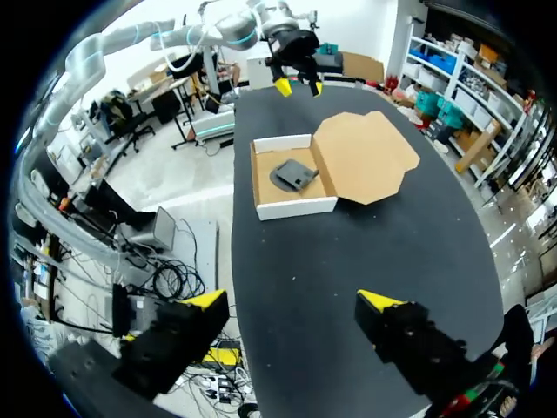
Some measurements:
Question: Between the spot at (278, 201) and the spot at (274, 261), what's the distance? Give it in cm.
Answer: 12.2 cm

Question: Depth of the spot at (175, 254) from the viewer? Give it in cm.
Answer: 98.0 cm

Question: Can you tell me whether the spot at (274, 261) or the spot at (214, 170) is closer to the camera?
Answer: The spot at (274, 261)

